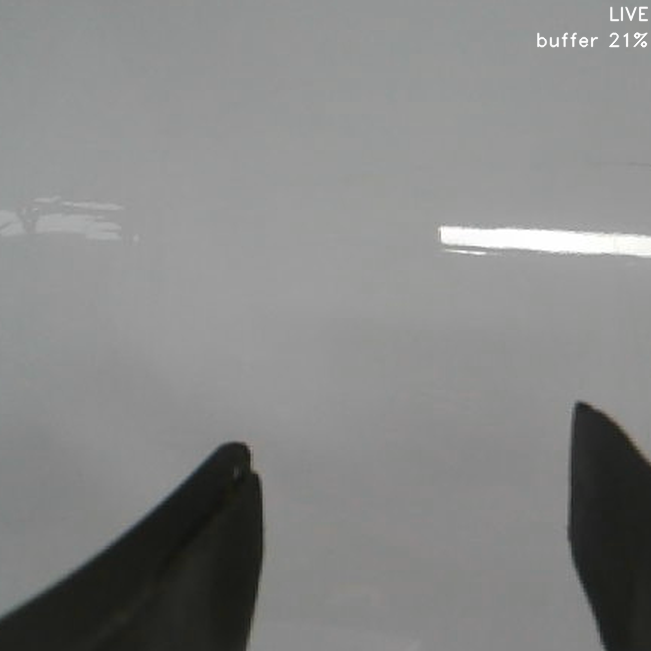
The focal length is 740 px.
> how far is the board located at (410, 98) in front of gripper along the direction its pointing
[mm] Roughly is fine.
308
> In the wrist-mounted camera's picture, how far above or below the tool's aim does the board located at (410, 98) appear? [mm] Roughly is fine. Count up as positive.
+28
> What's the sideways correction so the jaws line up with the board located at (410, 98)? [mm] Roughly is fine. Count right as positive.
-2
